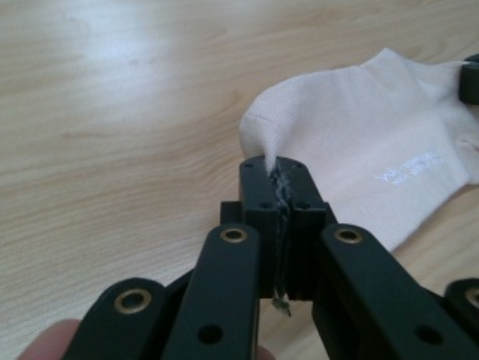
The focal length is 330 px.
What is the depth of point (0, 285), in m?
0.113
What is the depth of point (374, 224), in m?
0.143
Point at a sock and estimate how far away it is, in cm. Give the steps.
Pixel: (371, 120)
Edges: (326, 72), (430, 213)
Size in pixels = √((430 - 326)² + (213 - 72)²) = 175 px
Physical size ≈ 8.7 cm
Depth = focal length · physical size / size in pixels = 330 · 8.7 / 175 = 16.4 cm
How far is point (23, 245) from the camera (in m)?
0.122
